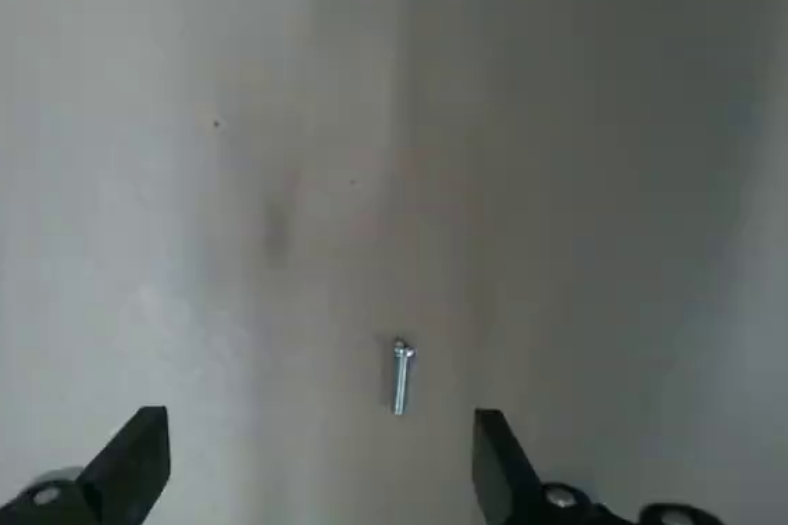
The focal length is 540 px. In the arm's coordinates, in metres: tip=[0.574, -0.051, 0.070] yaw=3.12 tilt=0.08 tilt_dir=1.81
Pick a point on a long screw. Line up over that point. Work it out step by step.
Long screw: pixel (402, 374)
Where the gripper would land: (332, 329)
Error right in the picture ≈ 0.029 m
Error up in the picture ≈ -0.020 m
Picture right, in the arm's axes = (cos(yaw), sin(yaw)) = (cos(3.12), sin(3.12)) = (-1.000, 0.022)
Picture up, in the arm's axes = (-sin(yaw), cos(yaw)) = (-0.022, -1.000)
Move = error right * picture right + error up * picture up = 0.029 * (-1.000, 0.022) + (-0.020) * (-0.022, -1.000) = (-0.029, 0.021) m
New position = tip + move = (0.574, -0.051) + (-0.029, 0.021) = (0.545, -0.030) m
Length of the move = sqrt((-0.029)^2 + 0.021^2) = 0.036 m
Lined up already (within 0.02 m)? 0.036 >= 0.02, so no
